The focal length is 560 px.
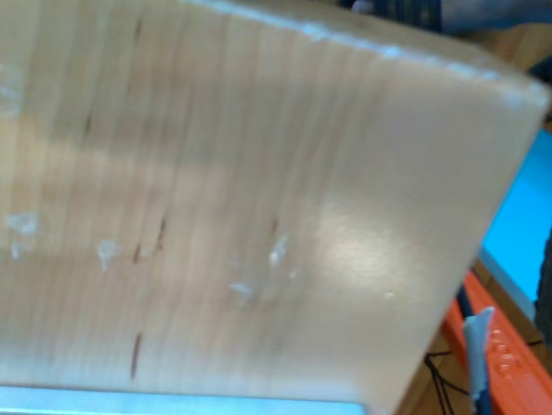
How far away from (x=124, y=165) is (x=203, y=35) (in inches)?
1.24

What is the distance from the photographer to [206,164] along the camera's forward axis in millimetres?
122

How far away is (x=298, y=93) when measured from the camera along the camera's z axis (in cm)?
11.8

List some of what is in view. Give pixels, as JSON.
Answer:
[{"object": "orange bar", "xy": [497, 351]}]

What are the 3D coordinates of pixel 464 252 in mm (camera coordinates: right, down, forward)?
(49, 12, 146)

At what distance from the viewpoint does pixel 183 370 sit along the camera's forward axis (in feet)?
0.495

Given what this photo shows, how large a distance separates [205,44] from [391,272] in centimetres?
7.4

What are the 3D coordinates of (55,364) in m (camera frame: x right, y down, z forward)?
(-0.055, 0.039, 0.142)

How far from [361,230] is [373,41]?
0.147 feet

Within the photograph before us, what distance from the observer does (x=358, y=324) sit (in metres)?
0.153

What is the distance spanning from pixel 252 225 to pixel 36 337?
0.192ft

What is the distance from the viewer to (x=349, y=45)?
0.115m

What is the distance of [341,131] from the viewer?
0.405ft

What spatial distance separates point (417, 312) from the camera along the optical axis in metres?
0.154

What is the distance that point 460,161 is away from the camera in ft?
0.434
